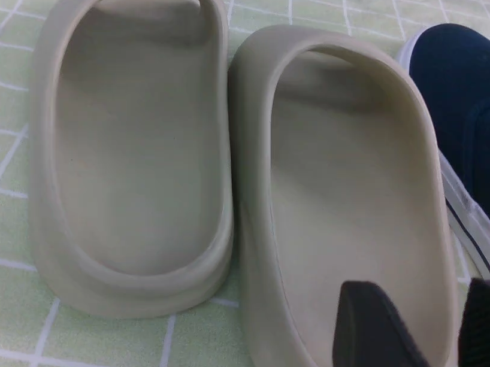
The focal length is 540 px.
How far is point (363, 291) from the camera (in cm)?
10.8
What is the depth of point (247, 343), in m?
0.21
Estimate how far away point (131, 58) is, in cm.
30.9
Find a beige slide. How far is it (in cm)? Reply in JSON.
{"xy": [130, 202], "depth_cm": 24.5}
